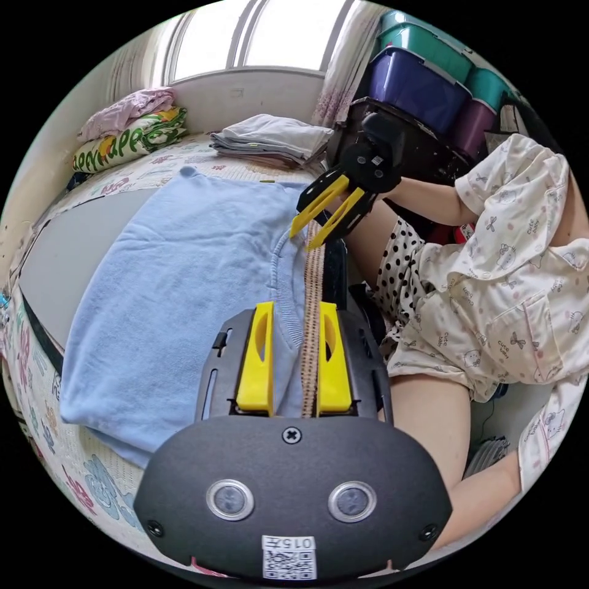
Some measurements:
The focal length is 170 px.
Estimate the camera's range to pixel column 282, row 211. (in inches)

15 inches.

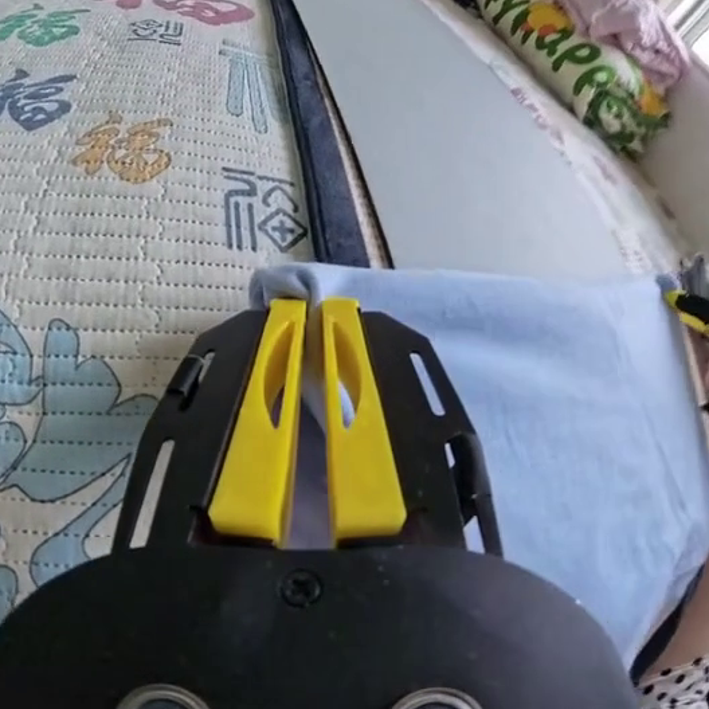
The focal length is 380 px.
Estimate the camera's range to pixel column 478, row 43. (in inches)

49 inches.

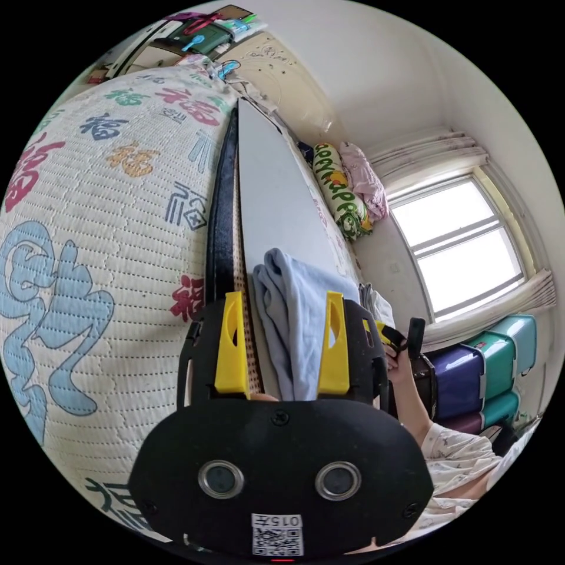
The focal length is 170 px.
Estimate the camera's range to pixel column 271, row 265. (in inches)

12 inches.

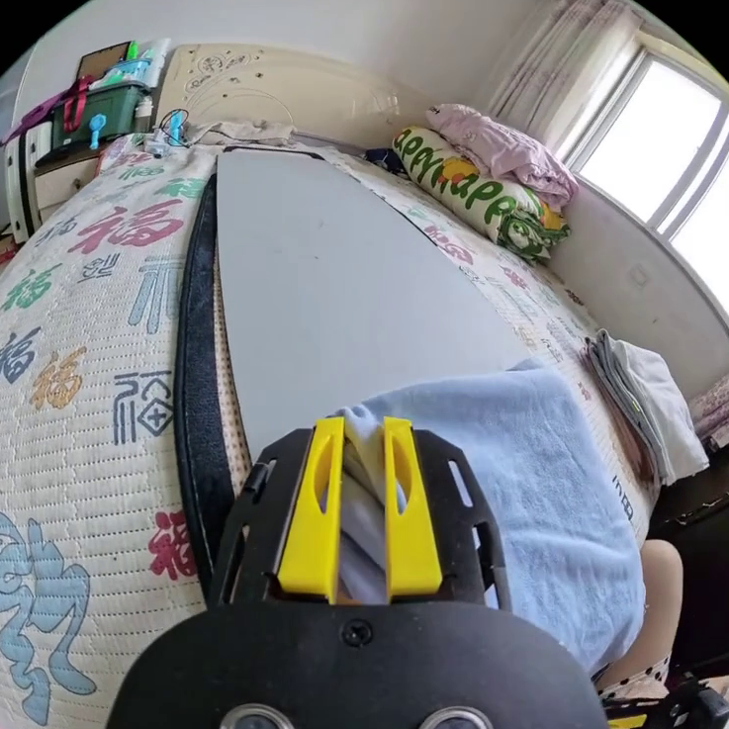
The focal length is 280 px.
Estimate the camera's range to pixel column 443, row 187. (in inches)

71 inches.

